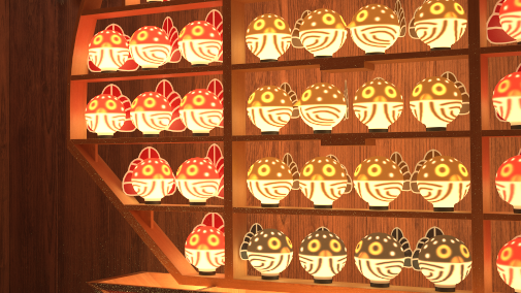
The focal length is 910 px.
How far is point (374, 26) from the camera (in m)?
2.573
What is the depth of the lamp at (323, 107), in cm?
271.9
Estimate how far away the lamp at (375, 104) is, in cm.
261.6
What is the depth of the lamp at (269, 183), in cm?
279.7
